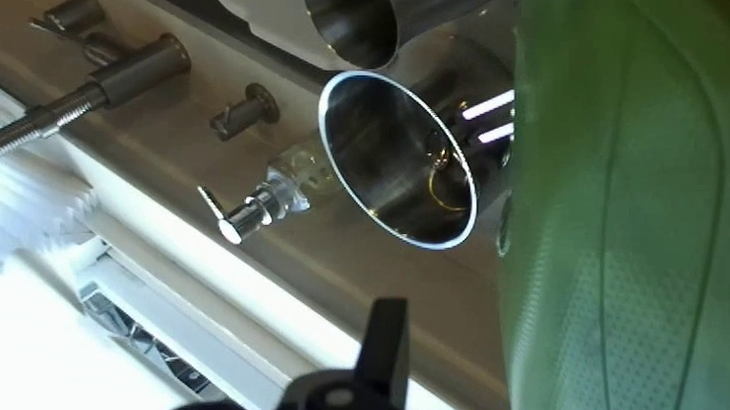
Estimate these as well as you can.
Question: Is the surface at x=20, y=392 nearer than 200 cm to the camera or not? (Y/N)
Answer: Y.

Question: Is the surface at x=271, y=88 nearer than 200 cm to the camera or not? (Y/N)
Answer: Y.

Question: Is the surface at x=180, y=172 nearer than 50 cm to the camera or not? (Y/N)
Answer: N.

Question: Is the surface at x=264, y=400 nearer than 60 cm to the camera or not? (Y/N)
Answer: N.

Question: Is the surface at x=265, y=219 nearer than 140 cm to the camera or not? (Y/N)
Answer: Y.

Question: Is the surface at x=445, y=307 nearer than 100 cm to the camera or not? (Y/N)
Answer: Y.

